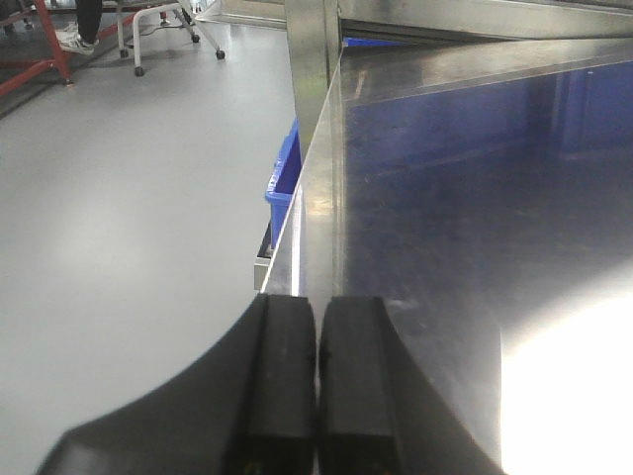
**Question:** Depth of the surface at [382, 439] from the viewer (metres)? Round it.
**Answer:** 0.07

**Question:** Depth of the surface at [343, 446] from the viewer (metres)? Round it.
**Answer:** 0.07

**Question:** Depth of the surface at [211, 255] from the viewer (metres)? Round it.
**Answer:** 1.62

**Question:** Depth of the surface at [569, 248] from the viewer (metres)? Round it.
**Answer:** 0.21

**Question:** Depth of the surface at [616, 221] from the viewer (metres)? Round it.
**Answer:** 0.26

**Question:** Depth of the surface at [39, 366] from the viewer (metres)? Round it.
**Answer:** 1.34

